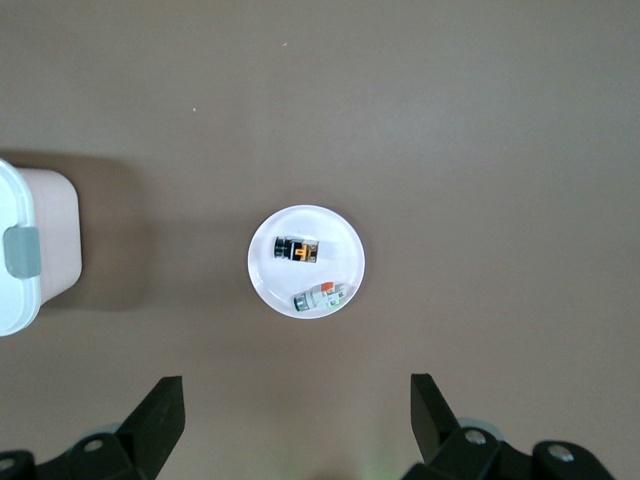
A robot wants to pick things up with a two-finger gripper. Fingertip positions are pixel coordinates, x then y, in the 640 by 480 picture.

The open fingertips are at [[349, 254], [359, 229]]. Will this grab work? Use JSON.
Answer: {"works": false, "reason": "off_balance"}

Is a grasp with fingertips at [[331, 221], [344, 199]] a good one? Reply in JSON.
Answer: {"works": false, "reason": "finger_hits_object"}

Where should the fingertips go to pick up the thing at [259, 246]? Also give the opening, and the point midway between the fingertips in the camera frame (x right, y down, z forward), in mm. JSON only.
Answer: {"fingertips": [[308, 265], [309, 234]], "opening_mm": 50, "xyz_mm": [-22, 13, 614]}

